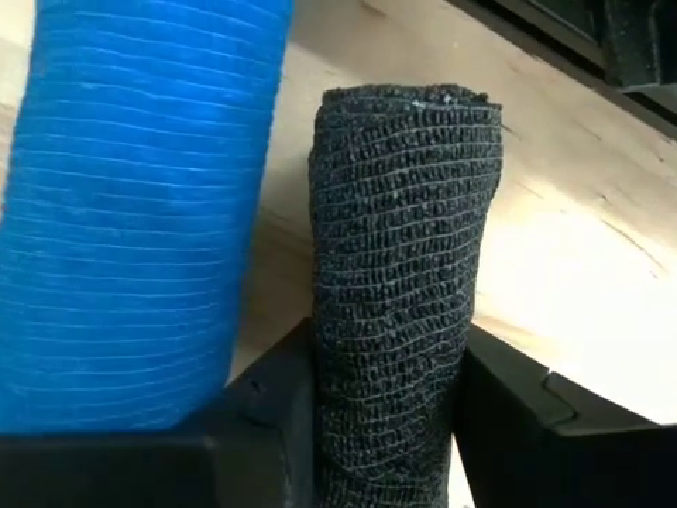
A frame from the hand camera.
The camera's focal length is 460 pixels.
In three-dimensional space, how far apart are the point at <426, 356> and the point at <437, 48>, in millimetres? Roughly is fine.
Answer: 72
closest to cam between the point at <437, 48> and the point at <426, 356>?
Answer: point at <426, 356>
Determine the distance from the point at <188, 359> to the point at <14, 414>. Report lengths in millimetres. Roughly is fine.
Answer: 29
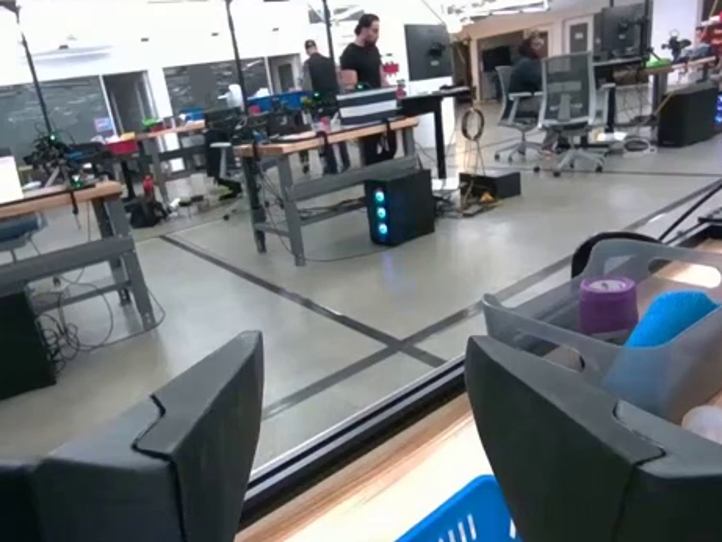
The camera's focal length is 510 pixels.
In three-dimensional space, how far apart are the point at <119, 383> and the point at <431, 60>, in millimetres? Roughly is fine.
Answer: 3065
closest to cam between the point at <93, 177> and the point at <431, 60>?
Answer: point at <93, 177>
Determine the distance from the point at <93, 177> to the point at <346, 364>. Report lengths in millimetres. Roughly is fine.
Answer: 1607
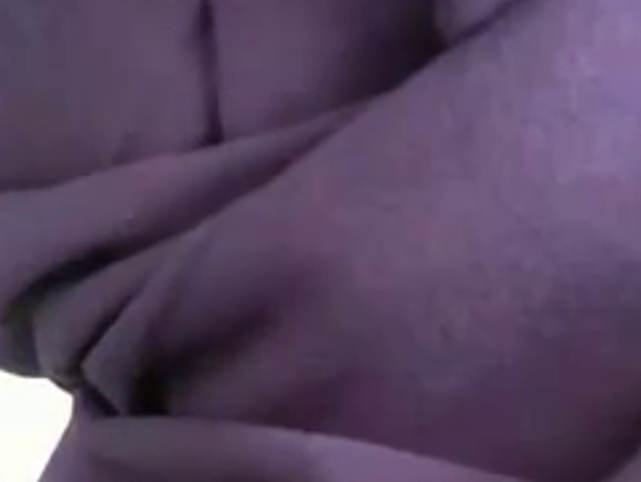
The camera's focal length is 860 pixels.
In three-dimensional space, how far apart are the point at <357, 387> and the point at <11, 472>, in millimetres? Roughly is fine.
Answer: 395
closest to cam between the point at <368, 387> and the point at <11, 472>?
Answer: point at <368, 387>
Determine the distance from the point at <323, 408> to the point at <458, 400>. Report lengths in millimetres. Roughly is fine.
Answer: 12
